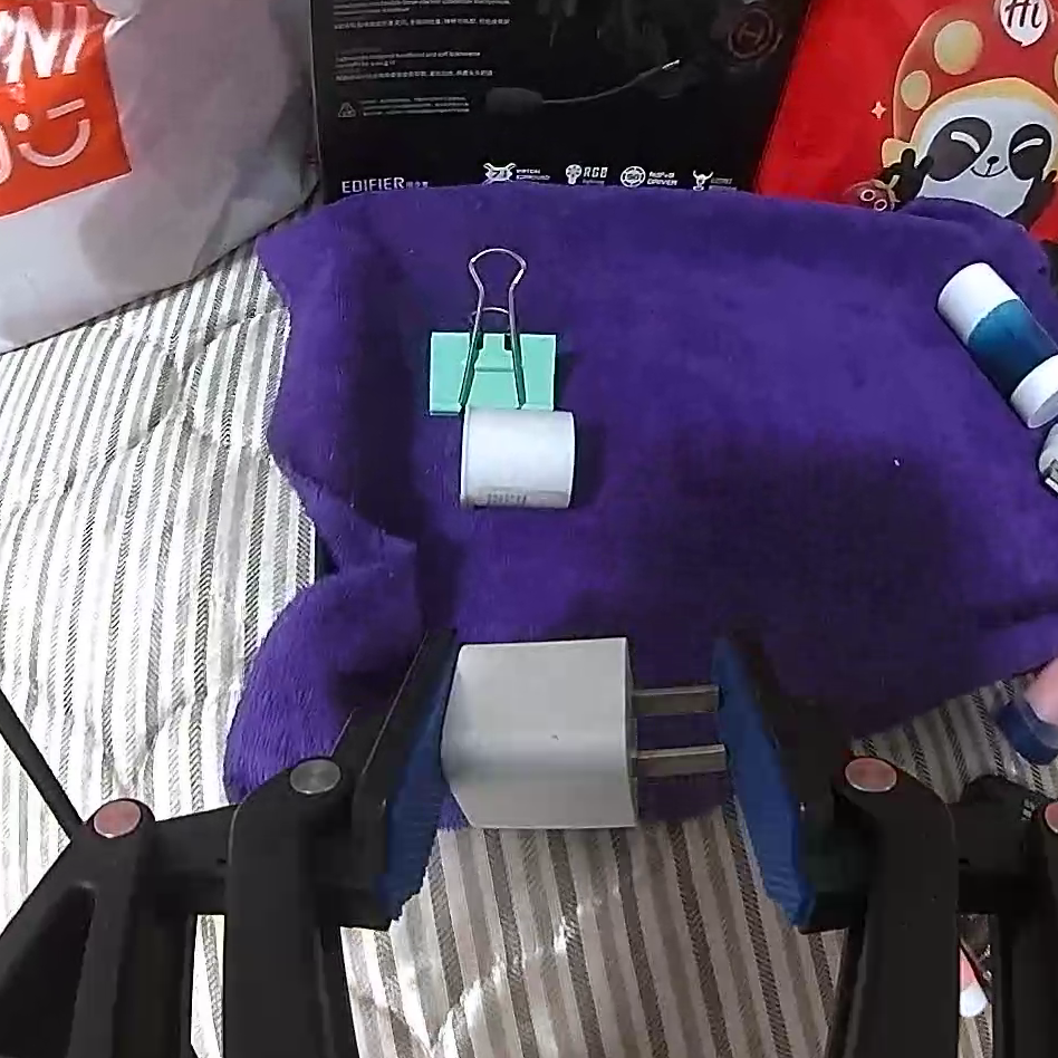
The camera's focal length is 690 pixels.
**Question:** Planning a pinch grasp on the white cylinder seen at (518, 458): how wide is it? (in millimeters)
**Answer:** ~31 millimeters

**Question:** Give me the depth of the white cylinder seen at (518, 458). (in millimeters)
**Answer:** ~186 millimeters

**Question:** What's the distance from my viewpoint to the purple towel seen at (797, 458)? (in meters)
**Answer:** ~0.233 meters

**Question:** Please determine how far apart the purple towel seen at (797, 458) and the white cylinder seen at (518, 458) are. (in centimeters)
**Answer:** ~10.4 centimeters

